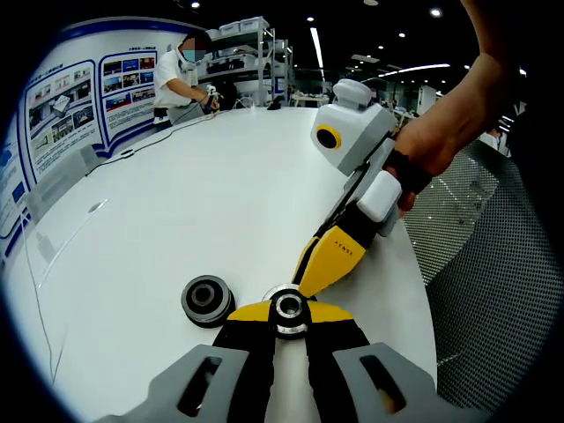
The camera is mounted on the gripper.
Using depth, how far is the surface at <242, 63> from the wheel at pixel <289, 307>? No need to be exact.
It comes to 101 inches.
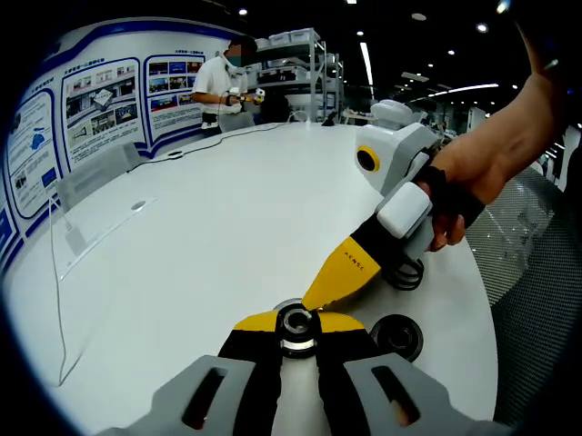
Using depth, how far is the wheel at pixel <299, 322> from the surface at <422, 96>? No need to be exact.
It comes to 292 inches.
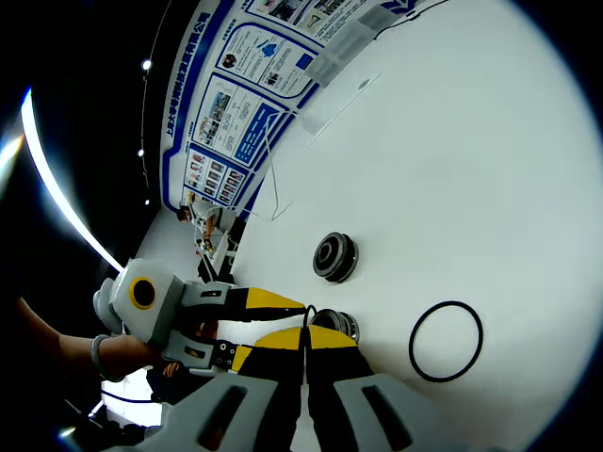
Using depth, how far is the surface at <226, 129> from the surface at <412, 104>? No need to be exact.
It comes to 105 inches.
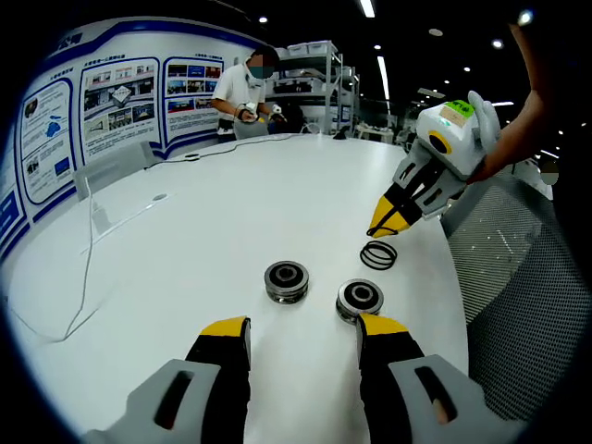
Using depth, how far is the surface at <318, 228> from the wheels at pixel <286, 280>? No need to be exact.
It comes to 5 inches.
